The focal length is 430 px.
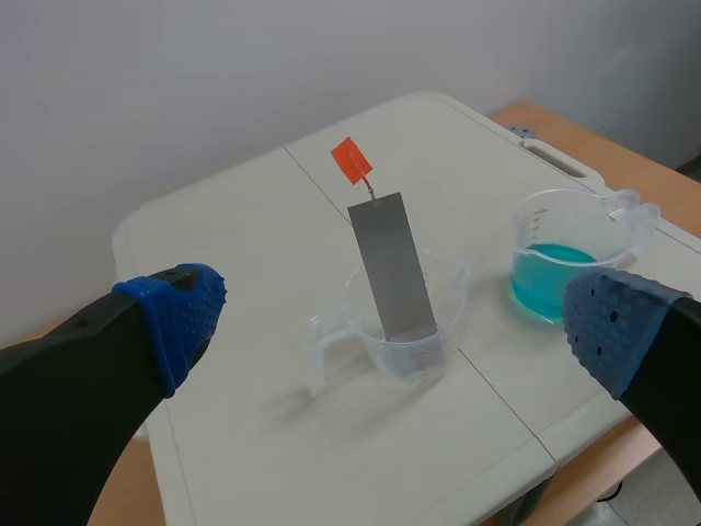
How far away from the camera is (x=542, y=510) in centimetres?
47.0

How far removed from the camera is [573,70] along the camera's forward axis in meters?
1.036

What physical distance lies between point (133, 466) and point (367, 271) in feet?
1.570

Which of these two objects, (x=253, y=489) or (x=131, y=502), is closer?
(x=253, y=489)

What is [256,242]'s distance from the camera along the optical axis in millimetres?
528

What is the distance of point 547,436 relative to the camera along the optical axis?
12.82 inches

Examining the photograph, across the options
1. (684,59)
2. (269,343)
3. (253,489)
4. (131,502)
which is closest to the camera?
(253,489)

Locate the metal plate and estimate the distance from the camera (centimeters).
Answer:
[393,270], 35.5 centimeters

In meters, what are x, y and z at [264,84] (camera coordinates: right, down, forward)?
(-0.148, -0.311, 0.714)

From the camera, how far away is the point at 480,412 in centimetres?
34.7

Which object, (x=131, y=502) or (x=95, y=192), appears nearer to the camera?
(x=131, y=502)

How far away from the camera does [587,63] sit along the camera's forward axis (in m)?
1.043

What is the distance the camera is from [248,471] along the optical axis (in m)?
0.341

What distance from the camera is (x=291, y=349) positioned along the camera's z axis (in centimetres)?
41.6

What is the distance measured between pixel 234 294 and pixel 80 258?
44.2cm

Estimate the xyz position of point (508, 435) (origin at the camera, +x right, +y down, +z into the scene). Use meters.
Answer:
(0.120, 0.127, 0.331)

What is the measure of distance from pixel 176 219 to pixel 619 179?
2.529 ft

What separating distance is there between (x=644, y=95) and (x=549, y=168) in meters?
1.014
